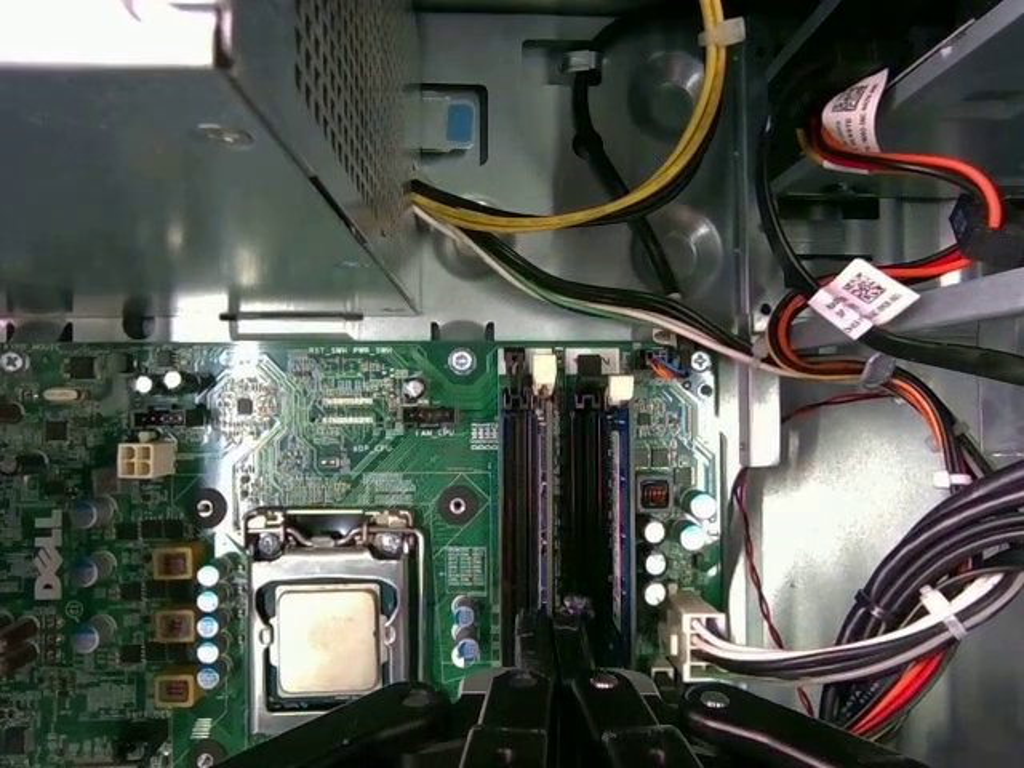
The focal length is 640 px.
Input: Quick check: the square silver processor socket wider than 20 mm?
Output: yes
Input: What's the distance to the square silver processor socket from the camera position (mm)?
Output: about 184 mm
